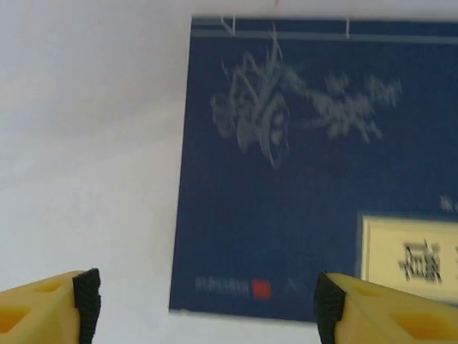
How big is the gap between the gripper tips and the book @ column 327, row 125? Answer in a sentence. I'd put it at 9.1 centimetres.
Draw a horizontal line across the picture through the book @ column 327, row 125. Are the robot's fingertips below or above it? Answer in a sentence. In the picture, the robot's fingertips are below the book @ column 327, row 125.
